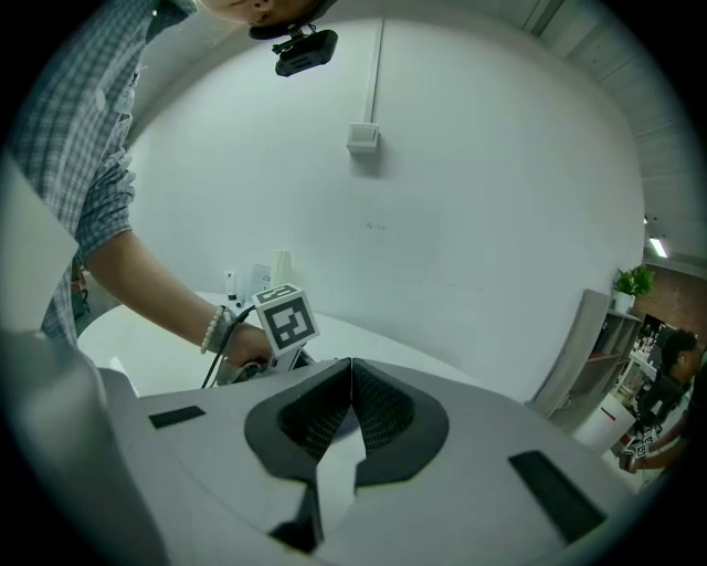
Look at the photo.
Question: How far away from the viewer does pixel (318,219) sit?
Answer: 20.1 in.

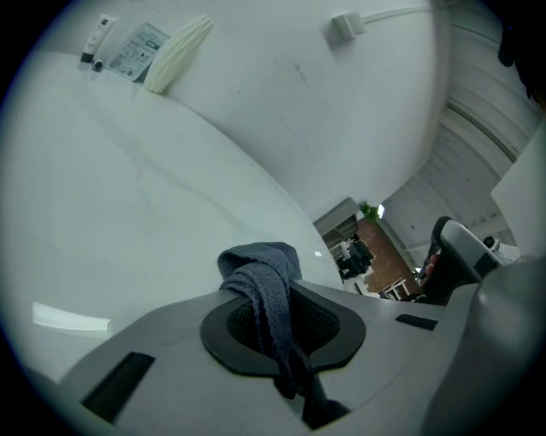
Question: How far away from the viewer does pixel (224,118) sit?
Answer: 12.8 in.

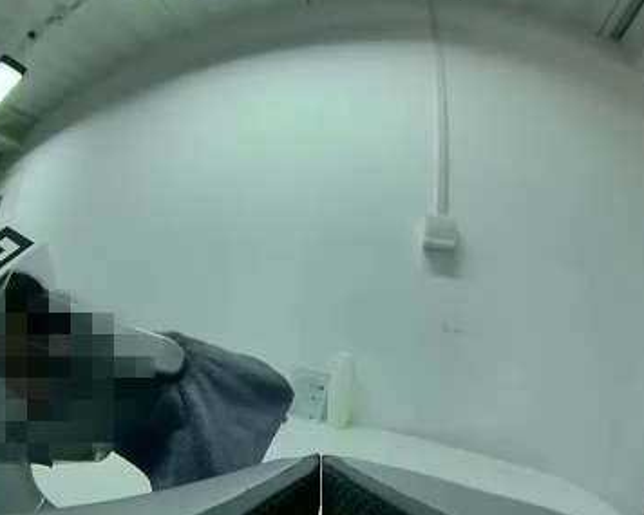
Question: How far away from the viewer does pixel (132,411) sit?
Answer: 5.0 in.

